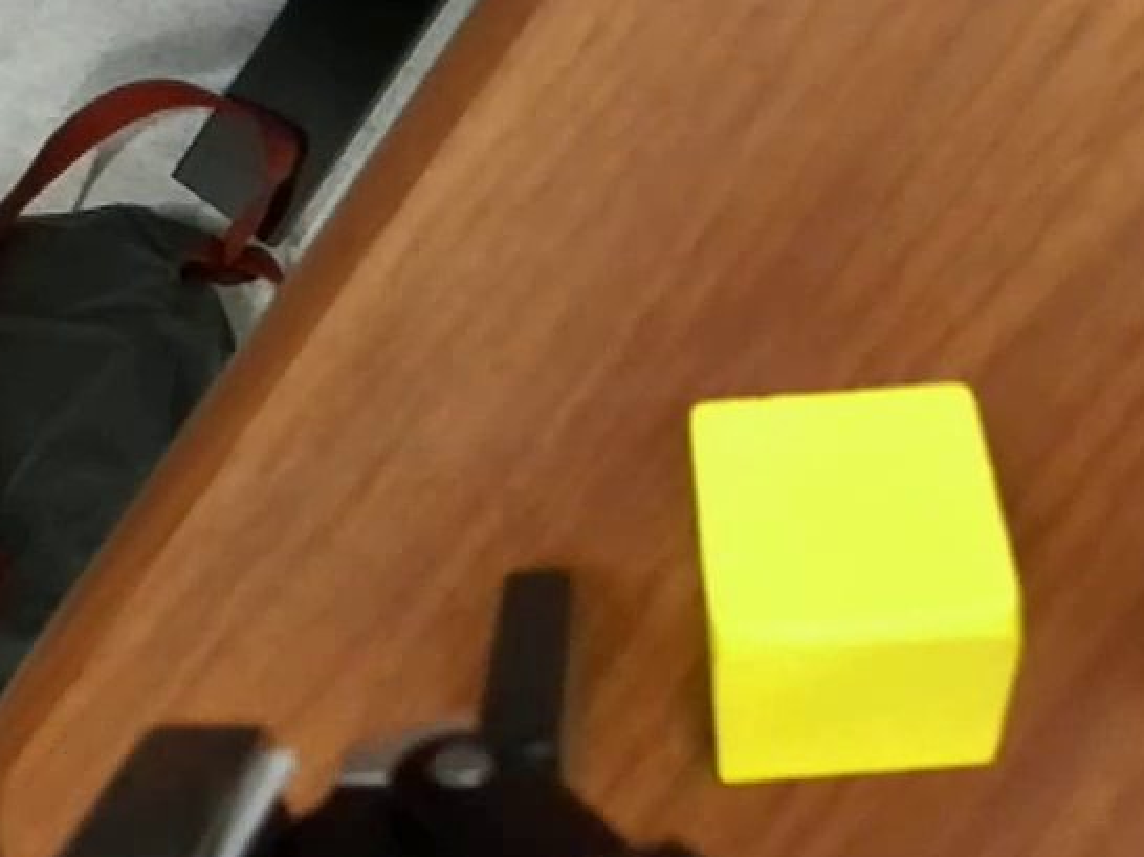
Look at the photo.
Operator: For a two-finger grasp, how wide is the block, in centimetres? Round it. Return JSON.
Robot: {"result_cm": 3}
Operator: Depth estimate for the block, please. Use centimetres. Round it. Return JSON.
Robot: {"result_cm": 15}
